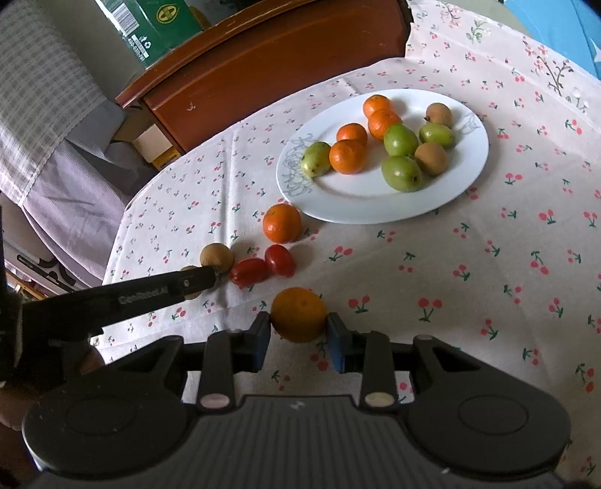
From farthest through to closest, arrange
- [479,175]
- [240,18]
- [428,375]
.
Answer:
[240,18]
[479,175]
[428,375]

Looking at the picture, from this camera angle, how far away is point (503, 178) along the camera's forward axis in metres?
0.168

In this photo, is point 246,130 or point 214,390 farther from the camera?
point 246,130

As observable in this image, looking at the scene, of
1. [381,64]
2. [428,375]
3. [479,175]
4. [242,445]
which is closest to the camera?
[242,445]

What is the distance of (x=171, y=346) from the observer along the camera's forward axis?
0.078 m

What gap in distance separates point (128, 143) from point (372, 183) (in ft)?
1.924

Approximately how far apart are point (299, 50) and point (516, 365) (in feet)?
1.437

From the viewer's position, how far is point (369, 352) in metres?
0.080

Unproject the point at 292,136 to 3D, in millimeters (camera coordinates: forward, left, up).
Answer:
(323, 6, 142)

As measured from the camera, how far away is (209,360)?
0.074 meters

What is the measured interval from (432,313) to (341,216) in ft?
0.309

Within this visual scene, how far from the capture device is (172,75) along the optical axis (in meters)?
0.329

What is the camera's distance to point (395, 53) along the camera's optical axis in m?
0.342

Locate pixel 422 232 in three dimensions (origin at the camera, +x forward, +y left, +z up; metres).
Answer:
(0.177, -0.086, 0.014)

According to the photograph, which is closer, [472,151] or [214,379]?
[214,379]

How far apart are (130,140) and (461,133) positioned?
2.128ft

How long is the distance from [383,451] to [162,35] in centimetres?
46.3

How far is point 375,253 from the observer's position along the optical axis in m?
0.184

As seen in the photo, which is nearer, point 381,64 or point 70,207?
point 381,64

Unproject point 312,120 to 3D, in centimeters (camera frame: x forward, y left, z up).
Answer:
(30.0, -1.8, 15.3)

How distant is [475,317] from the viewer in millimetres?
131

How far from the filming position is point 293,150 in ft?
0.920

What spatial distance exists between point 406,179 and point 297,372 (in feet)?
0.489
